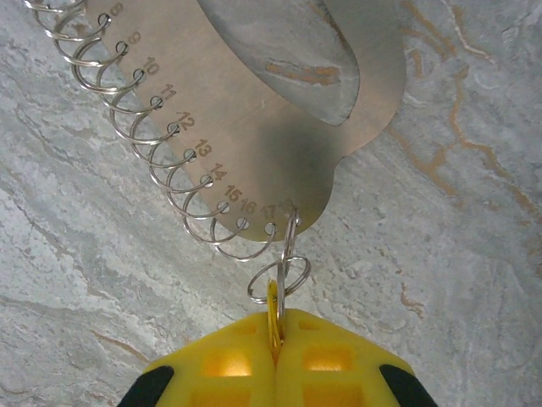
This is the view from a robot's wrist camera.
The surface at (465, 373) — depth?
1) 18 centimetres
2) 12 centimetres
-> 2)
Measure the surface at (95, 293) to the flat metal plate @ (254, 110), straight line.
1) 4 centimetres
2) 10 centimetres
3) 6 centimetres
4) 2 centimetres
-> 2)
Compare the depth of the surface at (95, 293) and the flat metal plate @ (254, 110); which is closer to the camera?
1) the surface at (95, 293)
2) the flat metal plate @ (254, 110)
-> 2)
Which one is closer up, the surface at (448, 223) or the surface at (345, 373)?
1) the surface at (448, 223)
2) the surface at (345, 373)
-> 2)
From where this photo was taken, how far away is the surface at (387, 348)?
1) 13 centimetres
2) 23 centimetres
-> 1)
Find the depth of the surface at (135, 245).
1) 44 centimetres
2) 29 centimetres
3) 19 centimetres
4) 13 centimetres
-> 4)
